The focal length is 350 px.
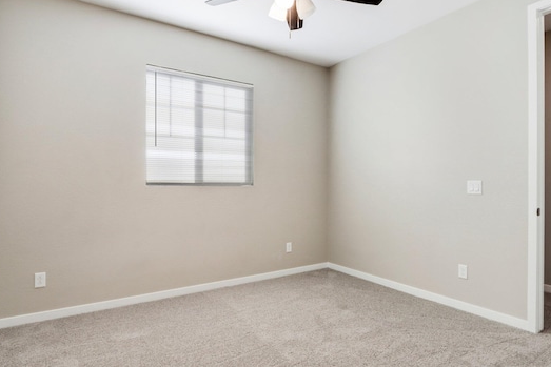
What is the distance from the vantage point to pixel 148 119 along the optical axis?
10.9 feet

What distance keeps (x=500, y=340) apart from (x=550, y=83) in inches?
107

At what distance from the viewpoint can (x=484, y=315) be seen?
9.26ft

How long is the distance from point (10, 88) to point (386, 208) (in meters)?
3.57

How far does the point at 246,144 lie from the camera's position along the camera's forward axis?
3.95 m

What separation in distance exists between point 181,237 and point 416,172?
244 cm

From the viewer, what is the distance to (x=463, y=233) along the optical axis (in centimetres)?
303

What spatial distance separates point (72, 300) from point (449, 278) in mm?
3303

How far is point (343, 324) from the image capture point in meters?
2.71

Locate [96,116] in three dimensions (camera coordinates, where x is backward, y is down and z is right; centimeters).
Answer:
(-307, -59, -156)

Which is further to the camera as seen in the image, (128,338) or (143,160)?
(143,160)

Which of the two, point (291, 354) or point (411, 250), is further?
point (411, 250)

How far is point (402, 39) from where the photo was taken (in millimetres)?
3554

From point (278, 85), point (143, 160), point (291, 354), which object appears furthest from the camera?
point (278, 85)

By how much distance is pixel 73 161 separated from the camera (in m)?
2.97

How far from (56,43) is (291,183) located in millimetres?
2685

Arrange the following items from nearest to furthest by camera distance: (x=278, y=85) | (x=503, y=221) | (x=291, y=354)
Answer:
(x=291, y=354), (x=503, y=221), (x=278, y=85)

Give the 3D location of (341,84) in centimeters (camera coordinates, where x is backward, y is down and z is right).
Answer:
(-437, -126, 85)

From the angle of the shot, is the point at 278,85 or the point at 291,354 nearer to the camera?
the point at 291,354

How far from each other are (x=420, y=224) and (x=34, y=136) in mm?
3499

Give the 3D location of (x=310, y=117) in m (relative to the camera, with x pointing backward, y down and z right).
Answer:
(-4.44, -0.86, 0.45)

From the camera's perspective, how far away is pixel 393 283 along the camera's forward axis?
12.0ft

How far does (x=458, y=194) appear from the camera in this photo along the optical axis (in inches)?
121
